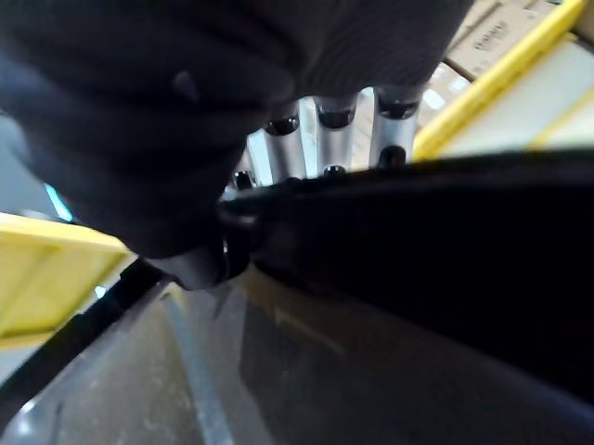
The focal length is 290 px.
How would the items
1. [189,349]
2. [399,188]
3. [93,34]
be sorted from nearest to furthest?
[93,34], [399,188], [189,349]

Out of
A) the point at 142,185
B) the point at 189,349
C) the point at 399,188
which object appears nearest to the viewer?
the point at 142,185

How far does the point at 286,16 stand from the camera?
0.05m

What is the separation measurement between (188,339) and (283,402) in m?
0.05

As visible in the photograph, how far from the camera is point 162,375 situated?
0.11 metres

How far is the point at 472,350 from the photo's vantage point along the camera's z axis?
0.216 feet

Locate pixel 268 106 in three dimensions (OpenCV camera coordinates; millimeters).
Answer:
(-3, -29, 66)

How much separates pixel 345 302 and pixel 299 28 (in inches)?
2.77

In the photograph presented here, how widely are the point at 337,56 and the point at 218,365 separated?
0.316ft

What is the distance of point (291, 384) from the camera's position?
0.262 ft

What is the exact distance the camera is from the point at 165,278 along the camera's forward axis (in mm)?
145

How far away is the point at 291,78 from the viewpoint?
6.4cm

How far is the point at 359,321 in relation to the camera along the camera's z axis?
0.275ft

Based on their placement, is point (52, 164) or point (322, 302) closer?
point (52, 164)

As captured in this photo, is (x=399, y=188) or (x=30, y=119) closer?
(x=30, y=119)

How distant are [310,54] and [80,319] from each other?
16.1cm

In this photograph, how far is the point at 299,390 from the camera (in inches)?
3.06

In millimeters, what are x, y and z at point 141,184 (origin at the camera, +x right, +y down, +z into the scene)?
(-31, -11, 65)

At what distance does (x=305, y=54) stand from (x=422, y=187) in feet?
0.16

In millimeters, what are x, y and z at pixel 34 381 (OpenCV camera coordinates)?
(-122, 72, 145)

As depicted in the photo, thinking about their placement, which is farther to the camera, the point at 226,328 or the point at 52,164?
the point at 226,328

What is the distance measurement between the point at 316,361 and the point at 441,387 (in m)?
0.03

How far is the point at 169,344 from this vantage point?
11.5 centimetres
